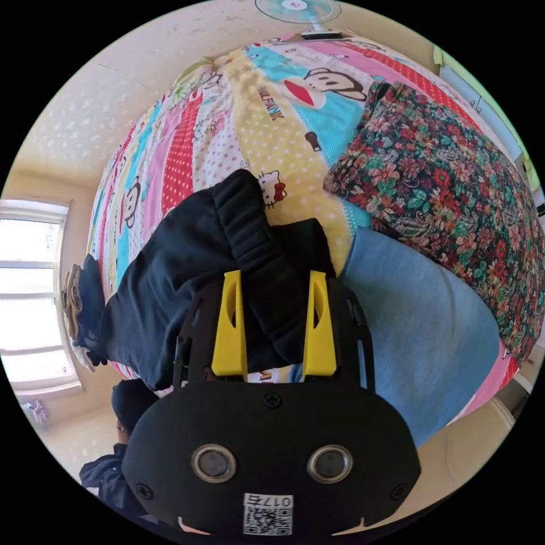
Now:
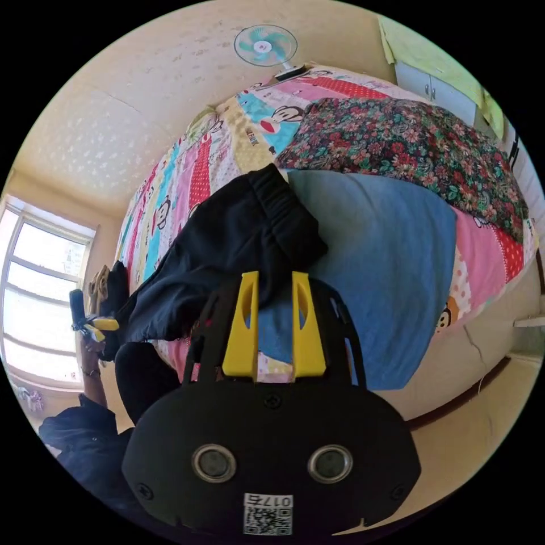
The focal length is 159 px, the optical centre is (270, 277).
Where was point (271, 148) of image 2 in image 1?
[309, 135]
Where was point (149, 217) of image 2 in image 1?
[117, 203]
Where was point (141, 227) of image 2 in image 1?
[110, 215]
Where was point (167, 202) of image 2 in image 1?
[136, 186]
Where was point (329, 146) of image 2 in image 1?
[432, 195]
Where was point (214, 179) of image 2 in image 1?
[201, 170]
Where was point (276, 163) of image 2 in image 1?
[330, 184]
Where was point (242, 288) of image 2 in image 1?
moved
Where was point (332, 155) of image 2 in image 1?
[435, 220]
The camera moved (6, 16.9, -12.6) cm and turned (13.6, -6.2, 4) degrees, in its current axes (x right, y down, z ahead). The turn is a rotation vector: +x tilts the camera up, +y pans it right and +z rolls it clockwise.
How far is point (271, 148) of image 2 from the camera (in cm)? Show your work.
In image 1: (309, 135)
Lens distortion: too large to triangulate
Estimated depth ~ 32.2 cm
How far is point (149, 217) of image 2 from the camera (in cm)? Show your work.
In image 1: (117, 203)
Lens distortion: too large to triangulate
Estimated depth ~ 64.7 cm
